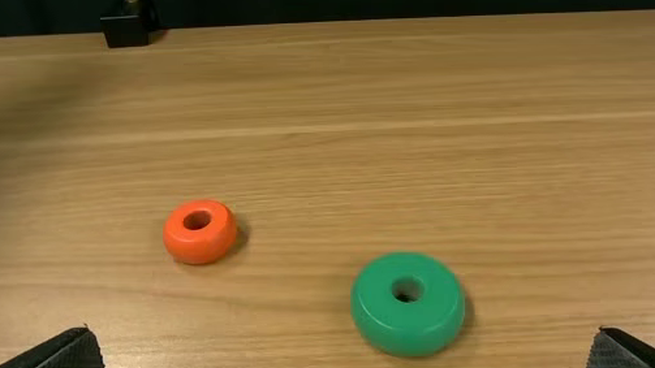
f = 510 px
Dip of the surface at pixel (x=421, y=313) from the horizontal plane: 2 degrees
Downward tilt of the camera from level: 39 degrees
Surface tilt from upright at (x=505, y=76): 90 degrees
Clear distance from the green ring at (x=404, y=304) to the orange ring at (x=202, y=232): 0.082 m
